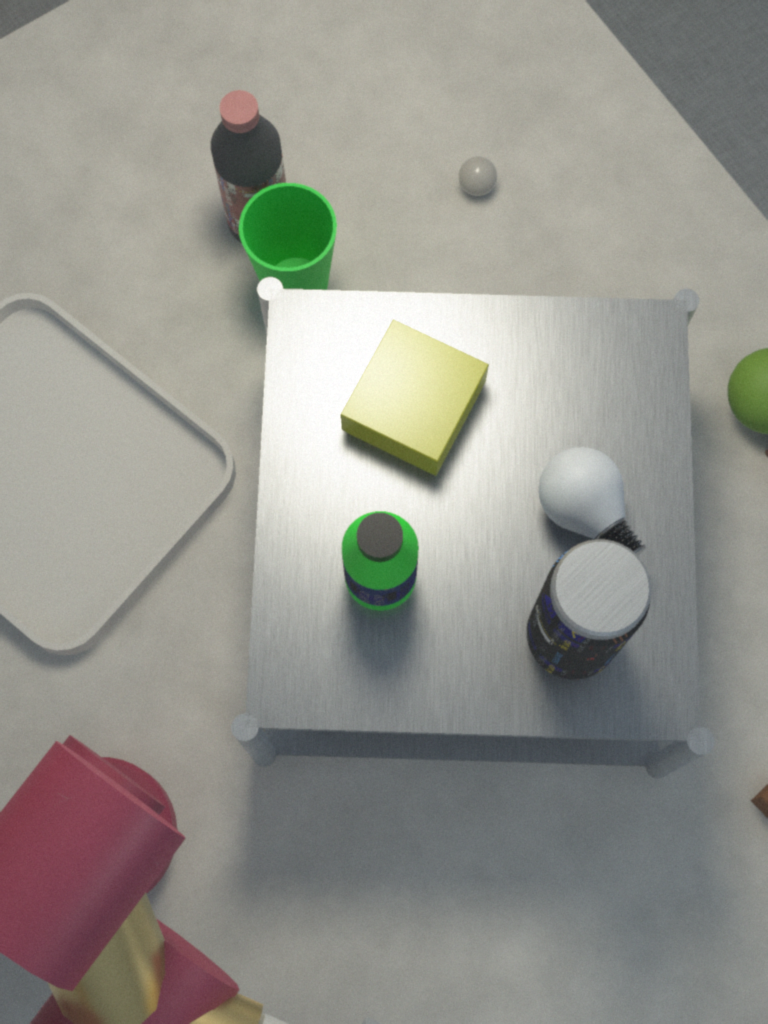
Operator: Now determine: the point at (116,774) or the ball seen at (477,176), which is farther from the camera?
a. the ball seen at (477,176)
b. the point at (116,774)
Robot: a.
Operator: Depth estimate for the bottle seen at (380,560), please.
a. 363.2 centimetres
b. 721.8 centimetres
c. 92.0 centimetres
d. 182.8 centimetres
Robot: c.
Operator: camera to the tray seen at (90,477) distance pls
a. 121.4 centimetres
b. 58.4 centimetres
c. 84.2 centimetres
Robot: a.
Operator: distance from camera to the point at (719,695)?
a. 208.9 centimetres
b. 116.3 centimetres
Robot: b.
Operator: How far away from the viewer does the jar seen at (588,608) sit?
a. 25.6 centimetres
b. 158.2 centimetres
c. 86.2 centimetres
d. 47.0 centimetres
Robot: c.
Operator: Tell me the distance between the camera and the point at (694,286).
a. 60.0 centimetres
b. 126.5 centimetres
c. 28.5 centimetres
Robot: b.
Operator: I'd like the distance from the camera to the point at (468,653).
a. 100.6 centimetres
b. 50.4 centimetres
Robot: a.
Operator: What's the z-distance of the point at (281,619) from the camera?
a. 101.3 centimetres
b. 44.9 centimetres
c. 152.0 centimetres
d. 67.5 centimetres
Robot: a.
